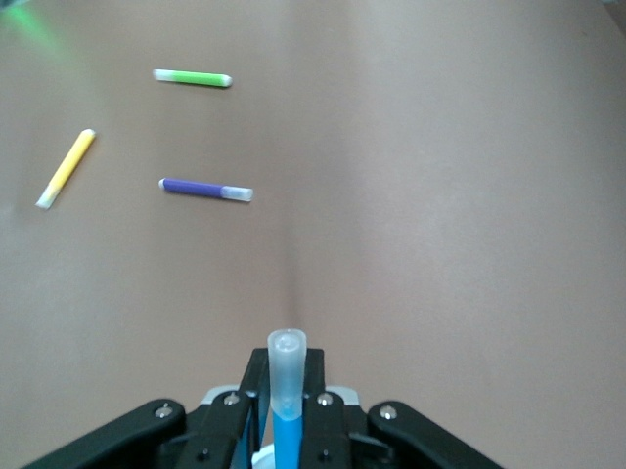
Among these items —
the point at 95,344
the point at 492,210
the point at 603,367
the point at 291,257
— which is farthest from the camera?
the point at 95,344

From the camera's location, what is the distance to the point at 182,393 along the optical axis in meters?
0.396

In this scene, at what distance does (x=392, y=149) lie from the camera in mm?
425

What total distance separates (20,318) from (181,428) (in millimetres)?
516

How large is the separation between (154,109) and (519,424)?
1.909 feet

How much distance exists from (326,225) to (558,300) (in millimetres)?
231

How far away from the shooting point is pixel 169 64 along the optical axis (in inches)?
22.67

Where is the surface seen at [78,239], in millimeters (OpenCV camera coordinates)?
(-319, 5, 506)

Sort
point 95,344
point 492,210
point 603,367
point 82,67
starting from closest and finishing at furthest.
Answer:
1. point 603,367
2. point 492,210
3. point 95,344
4. point 82,67

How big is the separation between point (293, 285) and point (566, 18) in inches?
16.78

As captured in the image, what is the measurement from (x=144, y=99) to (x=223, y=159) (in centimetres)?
19.4

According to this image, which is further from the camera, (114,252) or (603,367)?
(114,252)

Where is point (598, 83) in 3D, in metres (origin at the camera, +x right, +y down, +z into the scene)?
(0.291, -0.157, 0.386)

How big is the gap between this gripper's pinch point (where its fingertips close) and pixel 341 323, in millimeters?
217

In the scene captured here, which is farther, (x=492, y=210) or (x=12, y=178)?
(x=12, y=178)

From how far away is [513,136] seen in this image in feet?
1.288

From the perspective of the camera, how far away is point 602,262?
1.090ft

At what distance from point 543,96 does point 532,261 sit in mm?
184

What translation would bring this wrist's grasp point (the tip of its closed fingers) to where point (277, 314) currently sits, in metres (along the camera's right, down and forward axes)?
(-0.029, 0.022, 0.234)

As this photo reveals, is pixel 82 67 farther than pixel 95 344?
Yes

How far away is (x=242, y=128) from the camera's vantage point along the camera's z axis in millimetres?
494

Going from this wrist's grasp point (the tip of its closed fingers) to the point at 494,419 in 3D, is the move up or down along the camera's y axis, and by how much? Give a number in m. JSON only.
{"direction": "down", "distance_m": 0.095}

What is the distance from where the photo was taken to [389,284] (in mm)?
376

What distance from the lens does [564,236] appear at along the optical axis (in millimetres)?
347

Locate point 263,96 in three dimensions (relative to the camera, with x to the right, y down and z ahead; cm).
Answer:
(-6.9, -18.7, 50.3)

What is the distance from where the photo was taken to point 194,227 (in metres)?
0.462

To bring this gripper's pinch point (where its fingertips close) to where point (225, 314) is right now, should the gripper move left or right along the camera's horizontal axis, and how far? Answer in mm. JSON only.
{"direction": "left", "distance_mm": 87}
